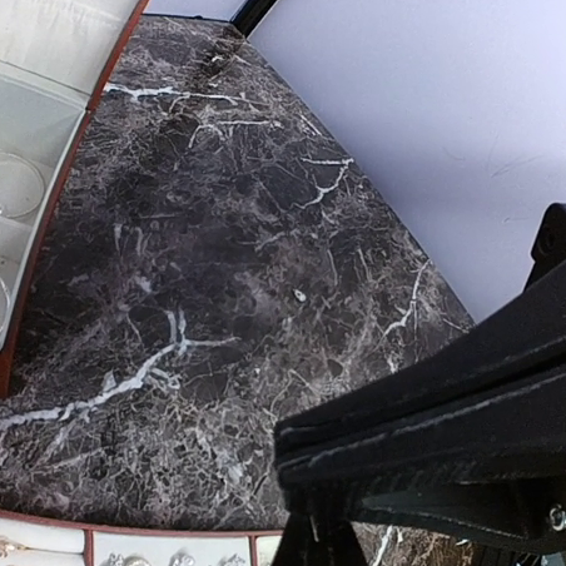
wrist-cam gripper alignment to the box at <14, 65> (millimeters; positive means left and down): [+195, -140]
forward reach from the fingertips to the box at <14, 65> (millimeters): 185
